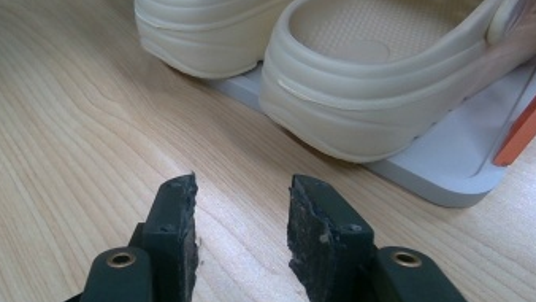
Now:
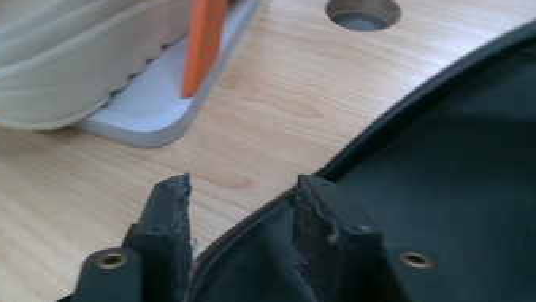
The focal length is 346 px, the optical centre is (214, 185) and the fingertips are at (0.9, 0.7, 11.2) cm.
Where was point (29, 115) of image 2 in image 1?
[354, 147]
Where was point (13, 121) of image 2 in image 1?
[334, 148]
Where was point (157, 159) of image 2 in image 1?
[452, 222]
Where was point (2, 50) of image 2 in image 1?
[383, 84]
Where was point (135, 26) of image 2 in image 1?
[469, 78]
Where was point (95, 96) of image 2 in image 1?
[407, 139]
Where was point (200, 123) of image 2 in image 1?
[498, 194]
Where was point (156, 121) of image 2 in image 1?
[468, 183]
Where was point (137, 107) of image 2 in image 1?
[434, 159]
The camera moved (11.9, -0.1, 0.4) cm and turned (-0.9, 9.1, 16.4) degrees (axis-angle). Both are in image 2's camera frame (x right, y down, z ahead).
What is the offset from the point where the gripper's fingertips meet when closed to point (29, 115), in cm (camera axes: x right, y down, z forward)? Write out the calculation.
Same point in image 1: (354, 147)
Lens distortion: small
Without the rotation = (354, 147) rotated by (0.9, -9.1, -16.4) degrees = (278, 115)
Parallax in x = 278 - 29 = 249 px
Pixels from centre = 278 - 214 = 64 px
Depth = (focal length * move right - pixels from centre * move ahead) / parallax = (346 * 11.9 - 64 * 0.4) / 249 = (4117.4 - 25.6) / 249 = 4091.8 / 249 = 16.4 cm
Right of the camera ≈ -8.9 cm
Down from the camera ≈ -3.4 cm
From the fingertips = (right, down, depth) - fingertips = (-8.9, -3.4, 16.4) - (0.9, 0.7, 11.2) = (-9.8, -4.1, 5.2) cm
Would the fingertips close on that exact spot? no
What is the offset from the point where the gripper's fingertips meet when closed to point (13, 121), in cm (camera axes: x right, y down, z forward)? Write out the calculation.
Same point in image 1: (334, 148)
Lens distortion: small
Without the rotation = (334, 148) rotated by (0.9, -9.1, -16.4) degrees = (261, 120)
Parallax in x = 261 - 13 = 248 px
Pixels from centre = 261 - 214 = 47 px
Depth = (focal length * move right - pixels from centre * move ahead) / parallax = (346 * 11.9 - 47 * 0.4) / 248 = (4117.4 - 18.8) / 248 = 4098.6 / 248 = 16.5 cm
Right of the camera = (x - centre x) * depth / focal length = (13 - 214) * 16.5 / 346 = -9.6 cm
Down from the camera = (y - centre y) * depth / focal length = (121 - 185) * 16.5 / 346 = -3.1 cm
From the fingertips = (right, down, depth) - fingertips = (-9.6, -3.1, 16.5) - (0.9, 0.7, 11.2) = (-10.5, -3.8, 5.3) cm
Would the fingertips close on that exact spot? no
